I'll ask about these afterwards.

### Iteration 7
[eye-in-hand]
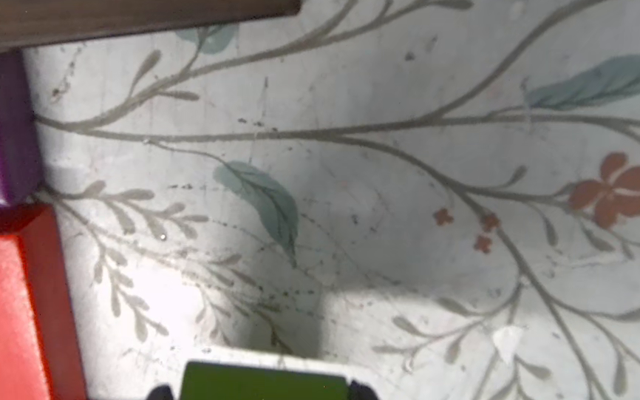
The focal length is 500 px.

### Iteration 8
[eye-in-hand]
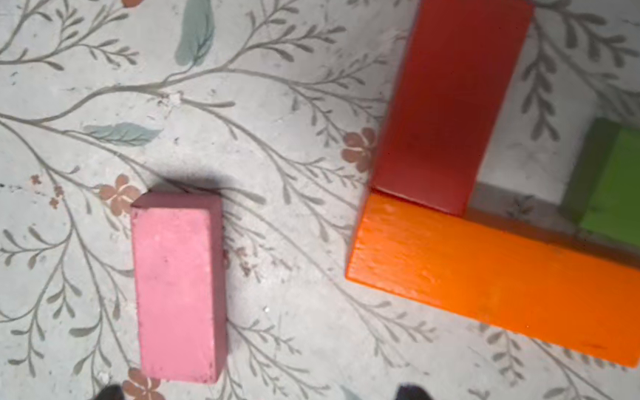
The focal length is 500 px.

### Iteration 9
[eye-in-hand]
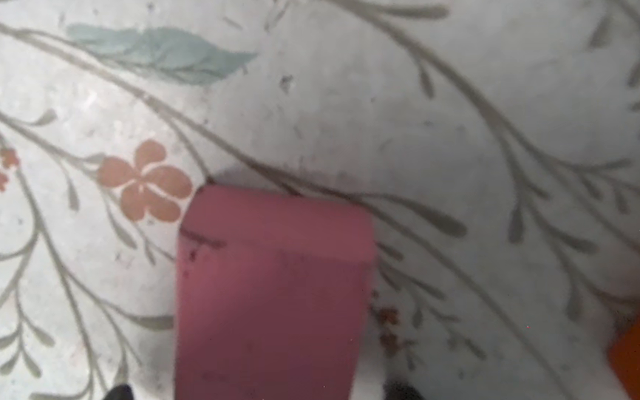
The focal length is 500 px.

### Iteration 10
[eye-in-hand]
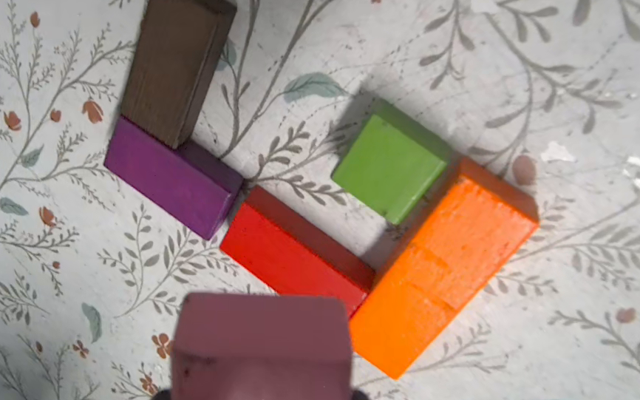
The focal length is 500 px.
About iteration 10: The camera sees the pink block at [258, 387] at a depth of 81 millimetres.
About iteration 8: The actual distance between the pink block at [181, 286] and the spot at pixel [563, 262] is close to 120 millimetres.
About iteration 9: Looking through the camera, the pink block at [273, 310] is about 75 millimetres away.
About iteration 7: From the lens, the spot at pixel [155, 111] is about 103 millimetres away.
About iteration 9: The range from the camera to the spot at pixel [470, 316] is 91 millimetres.
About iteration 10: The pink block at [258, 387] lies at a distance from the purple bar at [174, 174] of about 141 millimetres.
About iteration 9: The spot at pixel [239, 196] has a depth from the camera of 78 millimetres.
